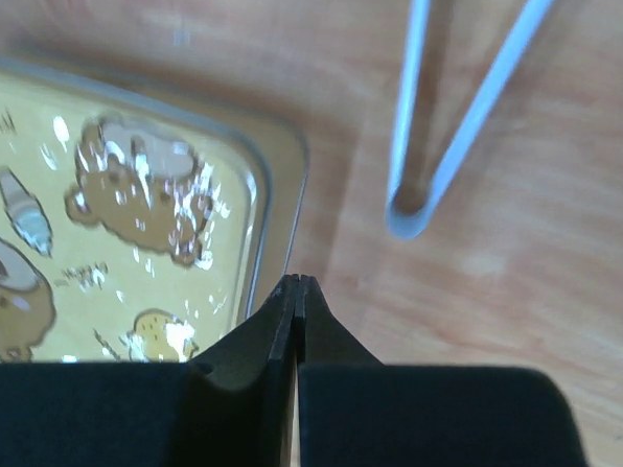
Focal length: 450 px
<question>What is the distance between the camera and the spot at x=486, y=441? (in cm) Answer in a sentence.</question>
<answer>Relative to the camera, the spot at x=486, y=441 sits at a depth of 3.0cm.</answer>
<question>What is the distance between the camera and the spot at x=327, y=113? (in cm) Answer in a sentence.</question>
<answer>Relative to the camera, the spot at x=327, y=113 sits at a depth of 19.8cm.</answer>
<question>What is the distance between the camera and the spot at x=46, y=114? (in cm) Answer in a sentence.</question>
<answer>Relative to the camera, the spot at x=46, y=114 sits at a depth of 16.7cm.</answer>
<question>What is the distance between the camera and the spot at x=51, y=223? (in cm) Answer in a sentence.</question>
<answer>Relative to the camera, the spot at x=51, y=223 sits at a depth of 18.6cm.</answer>
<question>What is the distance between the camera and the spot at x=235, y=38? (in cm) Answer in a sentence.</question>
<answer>Relative to the camera, the spot at x=235, y=38 sits at a depth of 19.5cm.</answer>
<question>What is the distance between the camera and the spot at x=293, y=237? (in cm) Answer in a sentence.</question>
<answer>Relative to the camera, the spot at x=293, y=237 sits at a depth of 21.5cm.</answer>
